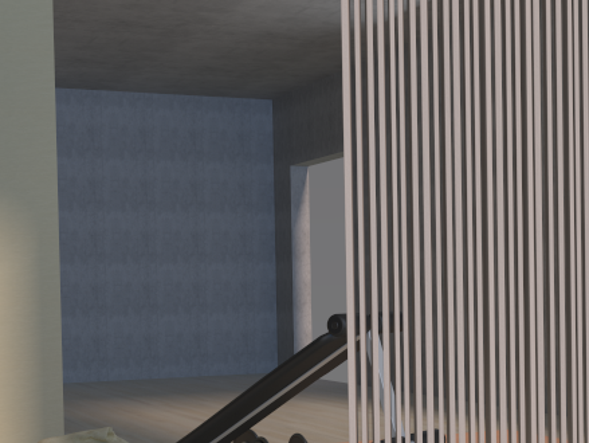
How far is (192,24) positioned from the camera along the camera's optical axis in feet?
29.0

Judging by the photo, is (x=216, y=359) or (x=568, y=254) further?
(x=216, y=359)

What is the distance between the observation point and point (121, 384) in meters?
10.9

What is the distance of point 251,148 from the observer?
12135 mm

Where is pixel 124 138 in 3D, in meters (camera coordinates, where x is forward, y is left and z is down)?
(11.65, 1.63, -0.78)

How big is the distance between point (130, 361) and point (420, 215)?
3700 millimetres

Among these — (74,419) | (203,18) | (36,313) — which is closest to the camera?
(36,313)

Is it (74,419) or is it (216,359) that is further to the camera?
(216,359)

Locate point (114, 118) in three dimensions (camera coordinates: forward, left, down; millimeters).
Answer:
(11632, 1709, -968)

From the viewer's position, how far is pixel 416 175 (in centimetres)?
287

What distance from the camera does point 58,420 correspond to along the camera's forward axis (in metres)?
6.02

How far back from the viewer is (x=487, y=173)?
2949 millimetres

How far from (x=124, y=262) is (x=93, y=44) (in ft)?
8.91

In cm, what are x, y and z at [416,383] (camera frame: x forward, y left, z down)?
(285, -29, 39)

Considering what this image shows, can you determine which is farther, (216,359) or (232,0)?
(216,359)

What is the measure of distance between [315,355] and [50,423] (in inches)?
83.7

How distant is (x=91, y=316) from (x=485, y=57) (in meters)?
8.88

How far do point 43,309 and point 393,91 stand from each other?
3.59m

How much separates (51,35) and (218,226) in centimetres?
590

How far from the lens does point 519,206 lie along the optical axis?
2.98 meters

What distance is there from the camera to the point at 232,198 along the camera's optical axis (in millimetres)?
12021

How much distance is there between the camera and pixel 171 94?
1185cm

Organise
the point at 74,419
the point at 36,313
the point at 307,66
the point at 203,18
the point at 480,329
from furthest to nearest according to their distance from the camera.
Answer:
the point at 307,66
the point at 203,18
the point at 74,419
the point at 36,313
the point at 480,329
